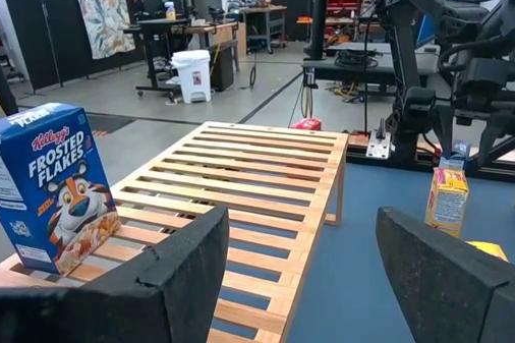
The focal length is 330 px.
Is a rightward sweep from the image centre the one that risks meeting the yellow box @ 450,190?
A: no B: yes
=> B
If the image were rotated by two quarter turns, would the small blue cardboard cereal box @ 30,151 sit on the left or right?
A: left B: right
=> B
